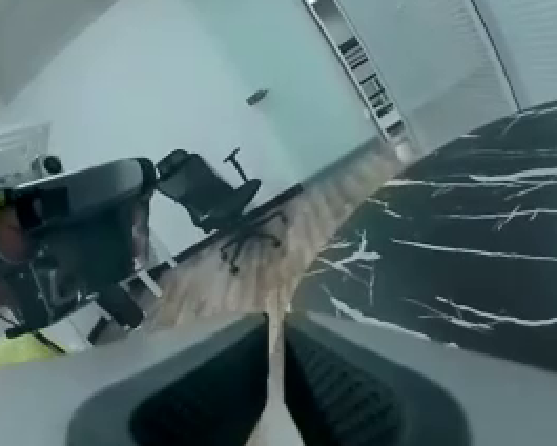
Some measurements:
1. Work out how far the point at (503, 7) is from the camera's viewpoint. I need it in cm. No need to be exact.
57 cm
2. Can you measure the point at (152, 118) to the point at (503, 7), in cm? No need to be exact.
280 cm
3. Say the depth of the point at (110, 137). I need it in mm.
2770 mm
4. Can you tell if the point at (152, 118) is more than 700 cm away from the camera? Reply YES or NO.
NO
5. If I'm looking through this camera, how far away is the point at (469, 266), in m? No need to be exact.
0.38 m
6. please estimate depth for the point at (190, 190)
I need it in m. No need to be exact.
2.64 m
